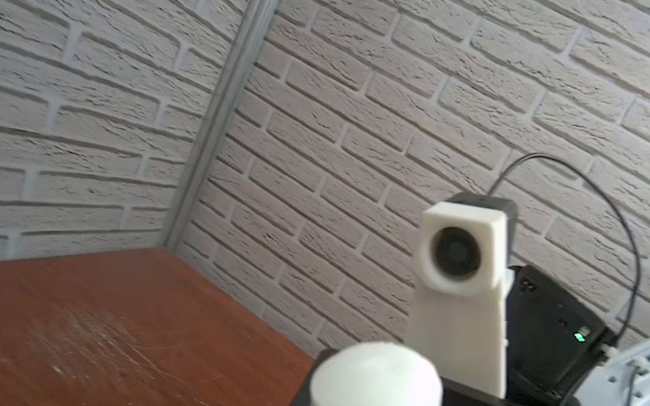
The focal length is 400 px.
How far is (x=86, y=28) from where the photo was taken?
0.60 meters

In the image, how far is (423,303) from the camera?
6.83 inches

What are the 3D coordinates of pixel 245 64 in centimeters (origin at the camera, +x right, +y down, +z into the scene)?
(-13.9, -23.1, 82.1)

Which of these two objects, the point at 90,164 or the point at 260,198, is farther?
the point at 260,198

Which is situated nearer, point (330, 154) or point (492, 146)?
point (492, 146)

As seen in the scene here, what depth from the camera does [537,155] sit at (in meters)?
0.62

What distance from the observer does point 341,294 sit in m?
0.75

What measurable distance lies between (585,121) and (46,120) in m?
0.76

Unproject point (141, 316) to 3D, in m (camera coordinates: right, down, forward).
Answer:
(-0.263, 0.159, 0.604)

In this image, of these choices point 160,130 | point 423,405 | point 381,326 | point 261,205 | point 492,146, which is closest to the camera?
point 423,405

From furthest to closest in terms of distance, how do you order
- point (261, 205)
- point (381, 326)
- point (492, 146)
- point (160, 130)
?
point (261, 205) → point (160, 130) → point (381, 326) → point (492, 146)

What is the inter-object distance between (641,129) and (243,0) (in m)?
0.68

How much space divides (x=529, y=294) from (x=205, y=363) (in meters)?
0.48

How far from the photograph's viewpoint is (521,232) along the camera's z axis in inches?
24.80

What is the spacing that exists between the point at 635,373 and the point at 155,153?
0.76m

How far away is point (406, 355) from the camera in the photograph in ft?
0.25

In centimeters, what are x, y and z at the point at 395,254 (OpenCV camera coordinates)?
(13.0, 9.1, 71.2)

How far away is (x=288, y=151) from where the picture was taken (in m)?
0.80

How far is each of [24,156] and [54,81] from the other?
10.0 centimetres

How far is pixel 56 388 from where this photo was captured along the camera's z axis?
0.43 metres

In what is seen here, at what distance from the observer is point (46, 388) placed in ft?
1.41

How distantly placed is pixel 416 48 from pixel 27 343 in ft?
2.17

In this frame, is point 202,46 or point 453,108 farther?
point 202,46
